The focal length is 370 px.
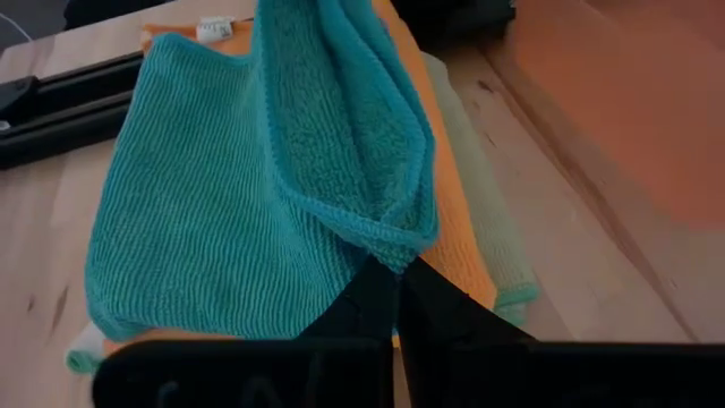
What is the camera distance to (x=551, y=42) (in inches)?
10.69

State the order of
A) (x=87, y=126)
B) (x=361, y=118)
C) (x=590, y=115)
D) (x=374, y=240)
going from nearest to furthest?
(x=374, y=240)
(x=361, y=118)
(x=590, y=115)
(x=87, y=126)

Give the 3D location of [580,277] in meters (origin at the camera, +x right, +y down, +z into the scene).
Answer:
(0.108, 0.035, 0.183)

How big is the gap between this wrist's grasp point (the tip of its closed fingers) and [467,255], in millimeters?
50

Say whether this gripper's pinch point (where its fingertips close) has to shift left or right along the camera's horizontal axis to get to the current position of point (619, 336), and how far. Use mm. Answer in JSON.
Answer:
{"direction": "right", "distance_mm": 106}

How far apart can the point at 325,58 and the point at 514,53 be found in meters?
0.196

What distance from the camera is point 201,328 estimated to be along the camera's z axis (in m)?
0.129

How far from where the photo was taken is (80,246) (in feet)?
0.778

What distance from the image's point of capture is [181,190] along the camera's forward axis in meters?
0.152

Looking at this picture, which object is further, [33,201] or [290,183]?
[33,201]

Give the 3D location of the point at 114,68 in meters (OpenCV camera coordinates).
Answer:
(-0.203, -0.113, 0.295)

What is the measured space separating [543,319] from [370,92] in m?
0.135

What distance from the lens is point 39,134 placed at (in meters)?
0.274

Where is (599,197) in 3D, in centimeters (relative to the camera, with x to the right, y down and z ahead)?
(13.1, -0.5, 20.3)

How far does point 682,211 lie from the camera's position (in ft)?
0.628

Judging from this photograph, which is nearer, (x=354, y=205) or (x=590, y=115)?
(x=354, y=205)

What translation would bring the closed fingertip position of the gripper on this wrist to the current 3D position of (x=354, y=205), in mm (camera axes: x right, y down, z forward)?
(-14, -20, 3)

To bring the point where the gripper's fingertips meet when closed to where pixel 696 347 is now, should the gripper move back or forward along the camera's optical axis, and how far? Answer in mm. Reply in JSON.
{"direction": "back", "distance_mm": 74}

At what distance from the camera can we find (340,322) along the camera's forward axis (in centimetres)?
6.3

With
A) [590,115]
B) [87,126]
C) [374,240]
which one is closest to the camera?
[374,240]

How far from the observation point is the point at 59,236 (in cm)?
24.4

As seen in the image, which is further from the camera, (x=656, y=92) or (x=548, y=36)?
(x=548, y=36)

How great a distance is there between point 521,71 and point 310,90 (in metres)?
0.195

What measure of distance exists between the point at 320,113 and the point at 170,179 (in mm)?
76

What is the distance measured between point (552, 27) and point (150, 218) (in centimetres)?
30.2

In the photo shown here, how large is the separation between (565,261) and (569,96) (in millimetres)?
119

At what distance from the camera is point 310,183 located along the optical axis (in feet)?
0.379
